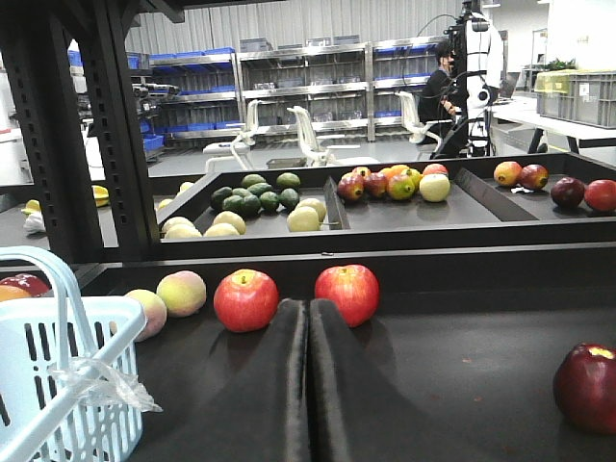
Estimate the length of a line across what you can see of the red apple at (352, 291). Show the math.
True size ≈ 9.5 cm
Edges: (326, 269), (375, 310)
Size in pixels = √((375 − 326)² + (310 − 269)²) = 64 px
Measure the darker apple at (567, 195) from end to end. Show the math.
True size ≈ 7.6 cm
Edges: (567, 177), (567, 208)
Size in pixels = 208 − 177 = 31 px
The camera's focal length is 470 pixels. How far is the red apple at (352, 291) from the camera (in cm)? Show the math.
Depth = focal length × true size / size in pixels = 470 × 9.5 / 64 = 69.8 cm
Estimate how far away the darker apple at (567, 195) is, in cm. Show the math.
Depth = focal length × true size / size in pixels = 470 × 7.6 / 31 = 115.2 cm
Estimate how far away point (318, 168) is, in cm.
162.2
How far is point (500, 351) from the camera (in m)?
0.632
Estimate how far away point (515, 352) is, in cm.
62.7
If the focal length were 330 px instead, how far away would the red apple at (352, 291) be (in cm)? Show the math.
Depth = focal length × true size / size in pixels = 330 × 9.5 / 64 = 49.0 cm
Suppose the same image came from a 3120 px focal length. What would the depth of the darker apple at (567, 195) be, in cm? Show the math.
Depth = focal length × true size / size in pixels = 3120 × 7.6 / 31 = 764.9 cm
